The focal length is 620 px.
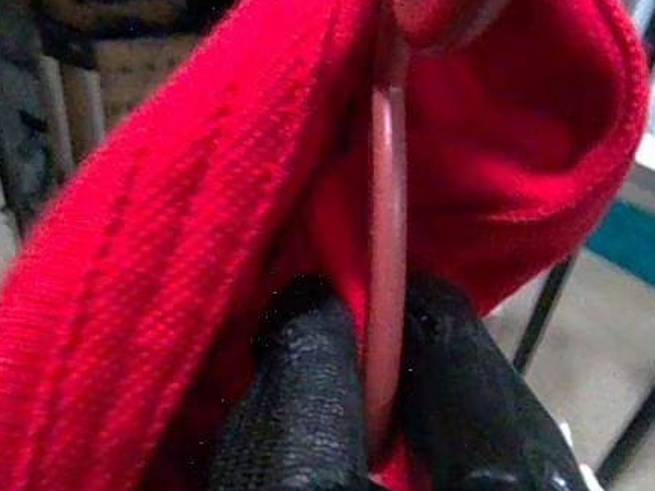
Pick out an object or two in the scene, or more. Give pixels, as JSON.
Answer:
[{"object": "red hanger", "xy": [382, 231]}]

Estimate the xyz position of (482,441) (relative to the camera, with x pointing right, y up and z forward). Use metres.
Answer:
(0.015, -0.019, 0.060)

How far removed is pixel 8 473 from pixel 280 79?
52mm

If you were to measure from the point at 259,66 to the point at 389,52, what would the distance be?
1.6 cm

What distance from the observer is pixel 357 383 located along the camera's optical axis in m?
0.069

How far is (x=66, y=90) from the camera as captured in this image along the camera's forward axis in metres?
1.268

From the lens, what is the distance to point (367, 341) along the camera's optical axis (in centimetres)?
7.4

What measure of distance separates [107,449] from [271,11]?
54 millimetres

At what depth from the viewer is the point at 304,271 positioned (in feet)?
0.271

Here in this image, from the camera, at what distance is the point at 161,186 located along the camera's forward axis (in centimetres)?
6.8

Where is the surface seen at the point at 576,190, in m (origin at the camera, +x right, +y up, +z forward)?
(0.034, 0.007, 0.084)

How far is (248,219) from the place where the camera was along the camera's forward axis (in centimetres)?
7.0

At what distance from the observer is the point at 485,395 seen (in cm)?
6.4

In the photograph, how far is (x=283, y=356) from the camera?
0.069m

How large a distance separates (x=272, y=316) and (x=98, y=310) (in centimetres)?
2.0
